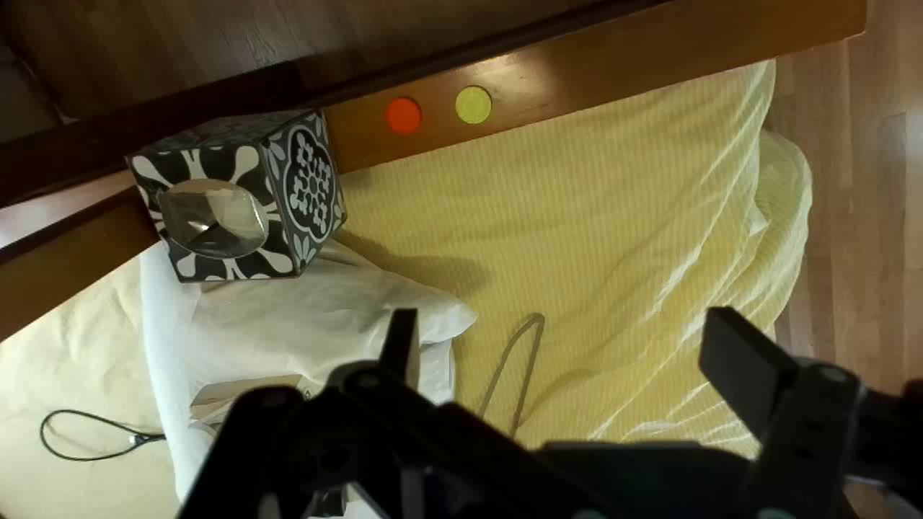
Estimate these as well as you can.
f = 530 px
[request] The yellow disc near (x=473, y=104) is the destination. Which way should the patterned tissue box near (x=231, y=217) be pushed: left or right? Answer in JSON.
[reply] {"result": "right"}
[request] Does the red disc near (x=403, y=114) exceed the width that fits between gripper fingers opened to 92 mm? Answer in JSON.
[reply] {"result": false}
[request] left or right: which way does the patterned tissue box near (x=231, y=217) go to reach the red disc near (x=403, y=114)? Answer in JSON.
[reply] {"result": "right"}
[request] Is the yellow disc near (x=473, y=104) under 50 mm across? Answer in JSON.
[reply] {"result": true}
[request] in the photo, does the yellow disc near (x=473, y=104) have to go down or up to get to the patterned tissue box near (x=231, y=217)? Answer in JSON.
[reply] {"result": "down"}
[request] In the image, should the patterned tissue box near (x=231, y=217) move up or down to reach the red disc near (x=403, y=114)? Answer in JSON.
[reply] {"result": "up"}
